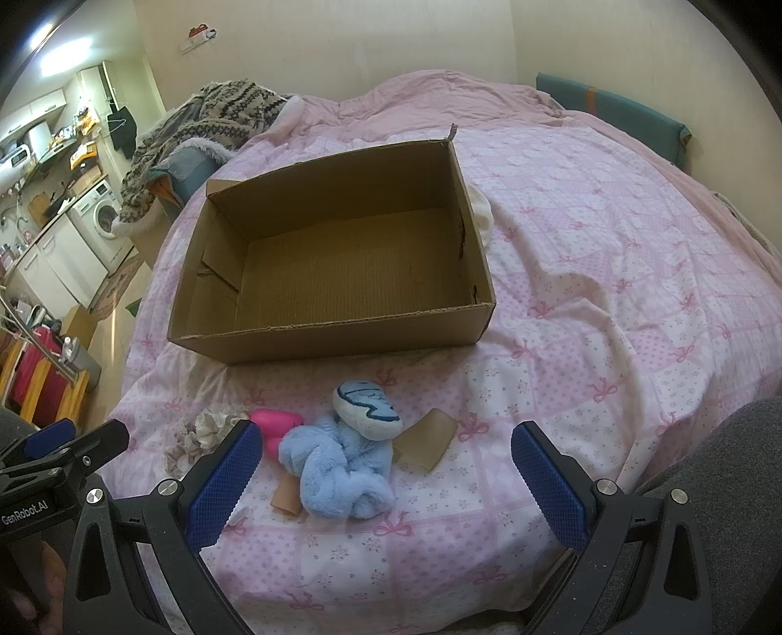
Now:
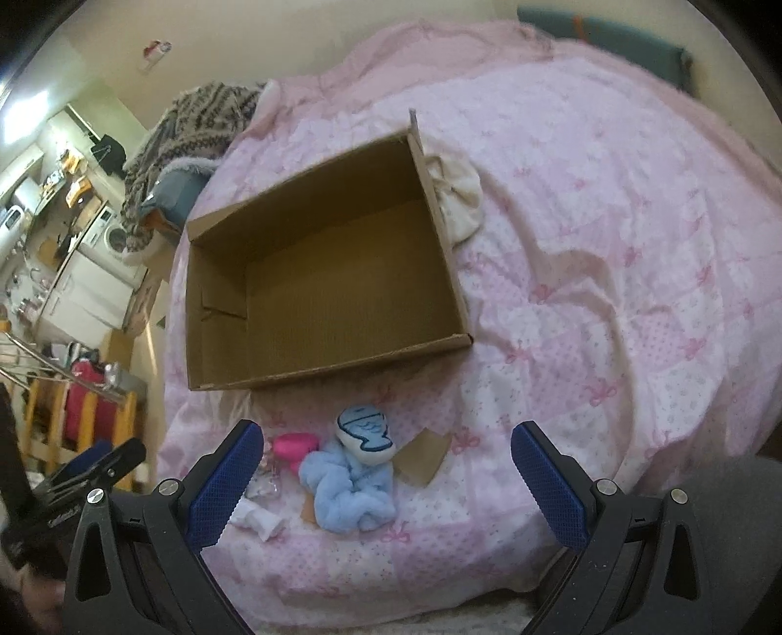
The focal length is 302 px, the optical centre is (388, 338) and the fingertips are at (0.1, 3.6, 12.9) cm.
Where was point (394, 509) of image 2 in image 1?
[393, 496]
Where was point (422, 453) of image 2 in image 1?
[427, 437]
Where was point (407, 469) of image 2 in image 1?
[408, 453]
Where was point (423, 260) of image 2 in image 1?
[436, 260]
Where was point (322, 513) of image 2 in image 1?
[310, 490]
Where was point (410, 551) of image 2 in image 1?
[411, 546]
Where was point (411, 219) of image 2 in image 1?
[427, 222]
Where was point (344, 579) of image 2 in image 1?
[322, 582]
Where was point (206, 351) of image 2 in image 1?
[194, 307]
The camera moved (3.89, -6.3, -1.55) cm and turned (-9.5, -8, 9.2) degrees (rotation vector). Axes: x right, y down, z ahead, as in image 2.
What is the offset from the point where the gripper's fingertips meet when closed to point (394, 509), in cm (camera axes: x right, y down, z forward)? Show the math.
In image 1: (393, 496)
Lens distortion: too large to triangulate
Estimated depth ≈ 20.6 cm
Right of the camera ≈ 0.4 cm
Down from the camera ≈ 13.2 cm
From the fingertips = (right, down, depth) - fingertips = (0.4, 13.2, 20.6) - (0.1, 3.6, 12.9) = (0.3, 9.6, 7.7) cm
If I closed now, would that point be between the fingertips? no
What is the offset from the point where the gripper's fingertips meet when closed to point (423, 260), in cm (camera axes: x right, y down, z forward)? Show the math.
In image 1: (436, 260)
Lens distortion: small
With the camera's turn undone = (436, 260) rotated by (9.5, 8, -9.2) degrees = (466, 189)
Parallax in y = 189 - 260 = -71 px
Pixels from centre = 189 - 338 = -149 px
Depth = (focal length * move down - pixels from centre * move ahead) / parallax = (302 * (-6.3) - (-149) * (-1.55)) / (-71) = (-1902.6 - 230.95) / (-71) = -2133.55 / (-71) = 30.1 cm
Right of the camera ≈ 3.6 cm
Down from the camera ≈ -8.1 cm
From the fingertips = (right, down, depth) - fingertips = (3.6, -8.1, 30.1) - (0.1, 3.6, 12.9) = (3.5, -11.7, 17.2) cm
If I closed now, would that point be between the fingertips? no
